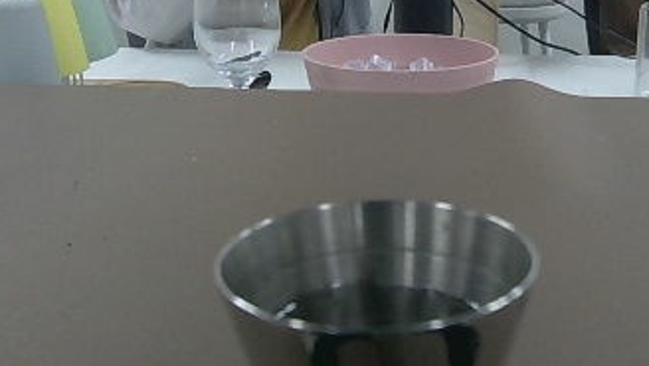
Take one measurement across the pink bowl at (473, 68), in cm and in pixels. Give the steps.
True size ≈ 18.0 cm
Edge pixels: (305, 63), (495, 63)
Apparent size = 495 - 305 = 190 px
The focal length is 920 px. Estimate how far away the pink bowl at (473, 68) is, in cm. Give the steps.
Depth = focal length × true size / apparent size = 920 × 18.0 / 190 = 87.2 cm
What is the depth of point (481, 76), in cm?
86.2
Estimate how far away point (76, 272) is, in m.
0.41
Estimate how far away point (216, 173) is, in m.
0.53
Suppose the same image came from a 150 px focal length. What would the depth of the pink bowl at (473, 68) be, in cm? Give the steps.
Depth = focal length × true size / apparent size = 150 × 18.0 / 190 = 14.2 cm
